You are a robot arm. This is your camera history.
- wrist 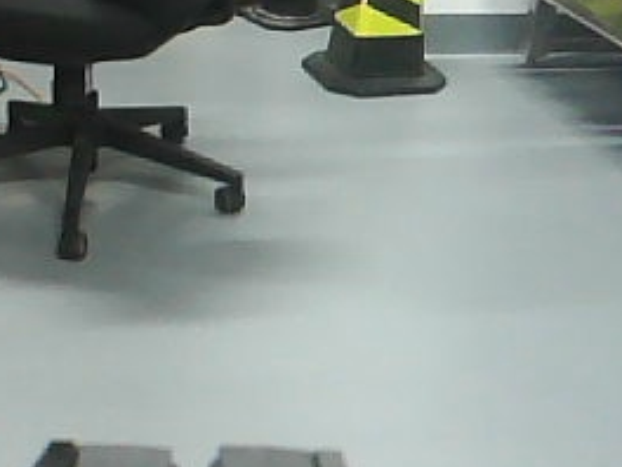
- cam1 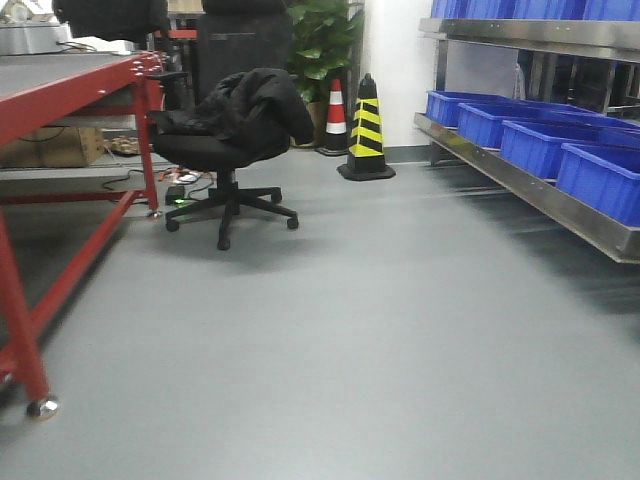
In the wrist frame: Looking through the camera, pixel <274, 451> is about 0.12 metres away.
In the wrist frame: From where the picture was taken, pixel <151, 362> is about 1.79 metres away.
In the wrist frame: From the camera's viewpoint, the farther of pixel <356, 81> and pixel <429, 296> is pixel <356, 81>.
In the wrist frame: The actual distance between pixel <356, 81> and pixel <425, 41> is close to 0.38 metres.
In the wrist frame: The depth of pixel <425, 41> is 3.36 metres.
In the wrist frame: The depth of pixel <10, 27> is 1.98 metres.
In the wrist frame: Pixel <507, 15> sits 3.34 metres from the camera.
